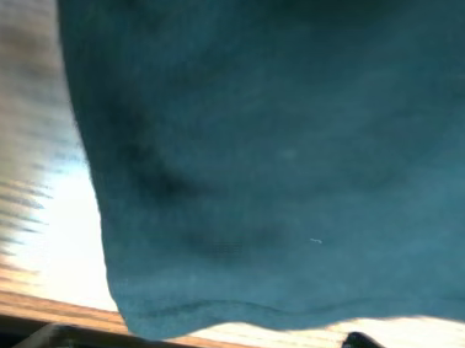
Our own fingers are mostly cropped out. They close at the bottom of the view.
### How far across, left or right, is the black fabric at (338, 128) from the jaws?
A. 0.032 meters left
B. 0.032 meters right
B.

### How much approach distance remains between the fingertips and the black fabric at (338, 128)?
0.022 meters

